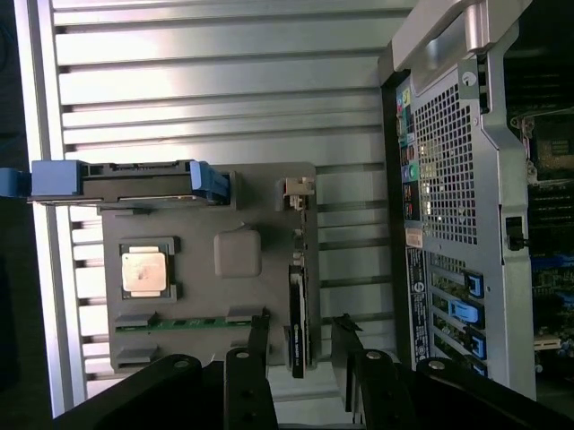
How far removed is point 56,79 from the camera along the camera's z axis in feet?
1.151

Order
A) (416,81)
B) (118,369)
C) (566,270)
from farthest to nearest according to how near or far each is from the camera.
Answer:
(566,270)
(118,369)
(416,81)

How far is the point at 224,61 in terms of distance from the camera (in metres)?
0.356

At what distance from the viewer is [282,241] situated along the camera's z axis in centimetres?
35.7

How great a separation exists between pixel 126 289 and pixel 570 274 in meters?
0.443

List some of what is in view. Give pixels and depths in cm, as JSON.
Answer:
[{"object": "narrow dark strip", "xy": [300, 310], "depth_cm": 28.4}]

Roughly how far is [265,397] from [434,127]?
0.256 meters

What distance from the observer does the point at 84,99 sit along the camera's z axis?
35.4cm

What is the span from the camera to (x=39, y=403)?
3.858ft

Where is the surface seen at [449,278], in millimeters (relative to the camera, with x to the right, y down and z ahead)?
(128, 46, 274)

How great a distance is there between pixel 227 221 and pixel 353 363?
0.263 metres

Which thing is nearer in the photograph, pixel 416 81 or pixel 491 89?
pixel 491 89

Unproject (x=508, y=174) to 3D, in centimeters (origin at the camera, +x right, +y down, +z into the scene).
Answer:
(12.7, -2.6, 20.0)

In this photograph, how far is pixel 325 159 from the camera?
1.185 ft

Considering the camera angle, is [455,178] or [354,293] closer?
[455,178]

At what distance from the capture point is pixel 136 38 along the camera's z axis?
35.4 cm

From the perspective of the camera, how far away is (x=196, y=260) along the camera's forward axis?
0.353 meters

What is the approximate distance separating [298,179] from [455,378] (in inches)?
6.59
